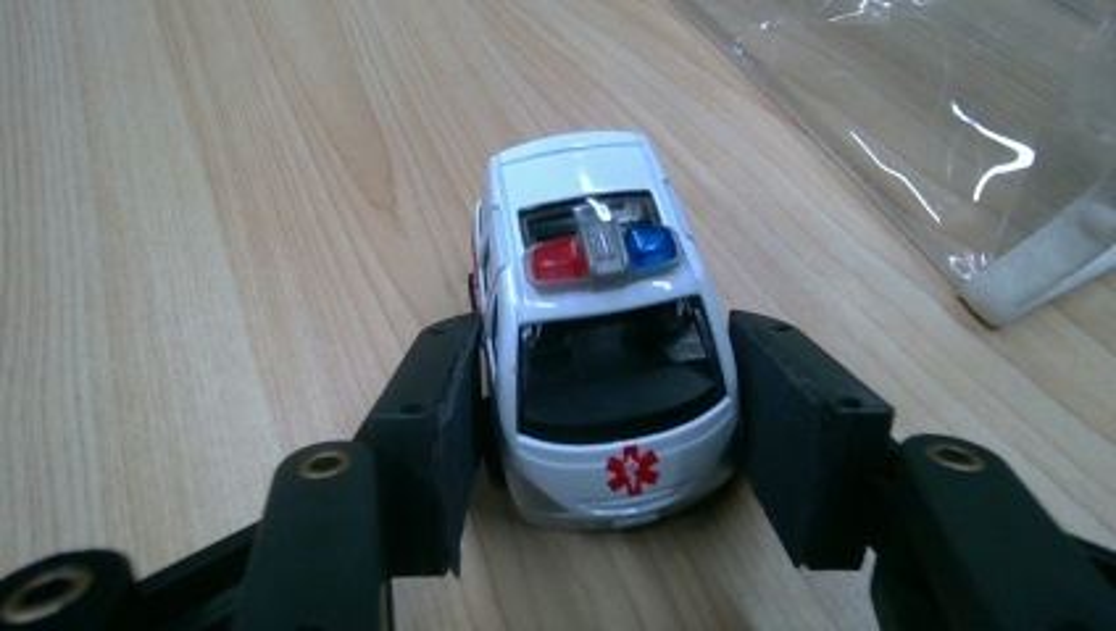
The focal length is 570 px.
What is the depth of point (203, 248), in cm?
13.9
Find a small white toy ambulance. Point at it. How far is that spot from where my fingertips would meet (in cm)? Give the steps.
Where the fingertips would meet: at (602, 348), depth: about 11.2 cm
Small white toy ambulance: at (609, 364), depth: about 8.1 cm
Forward = object depth - fingertip depth = 8.1 - 11.2 = -3.1 cm
Right of the fingertips: about -0.1 cm
Down from the fingertips: about 0.0 cm
Straight-line distance = sqrt(forward^2 + right^2 + down^2) = sqrt((-3.1)^2 + (-0.1)^2 + 0.0^2) = 3.1 cm
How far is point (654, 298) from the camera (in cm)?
8.0
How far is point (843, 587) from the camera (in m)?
0.09
